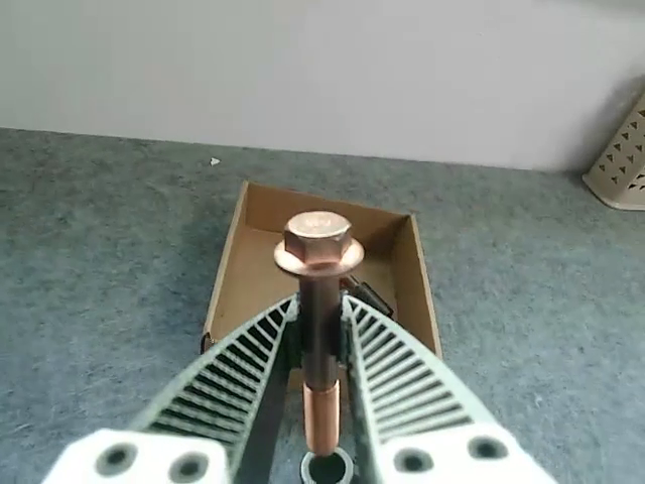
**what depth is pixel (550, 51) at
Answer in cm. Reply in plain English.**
That's 48.1 cm.

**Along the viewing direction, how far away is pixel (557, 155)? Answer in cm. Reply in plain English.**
It's 59.3 cm away.

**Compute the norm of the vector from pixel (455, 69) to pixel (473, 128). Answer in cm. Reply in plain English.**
8.7 cm or so.

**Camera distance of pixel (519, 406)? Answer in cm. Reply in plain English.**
It's roughly 33.9 cm from the lens.

